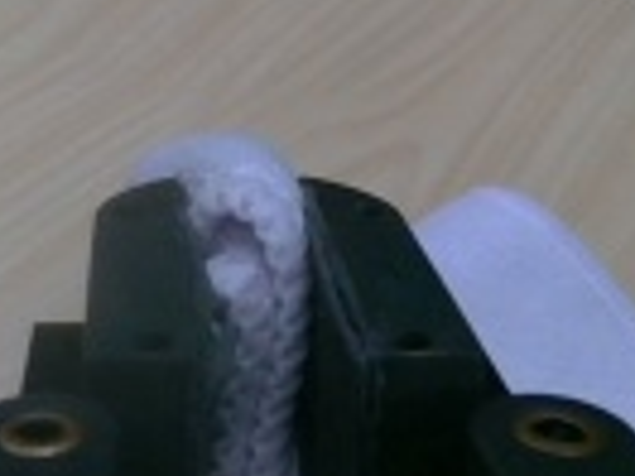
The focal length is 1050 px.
(1) distance camera the spot at x=464, y=401
Use m. A rough figure will do.
Solution: 0.08
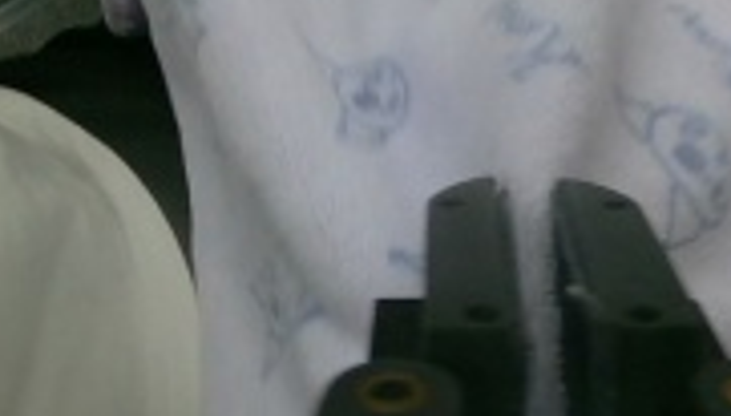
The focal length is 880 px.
(2) distance camera the spot at x=90, y=288
Use m. A rough figure will do.
Solution: 0.27
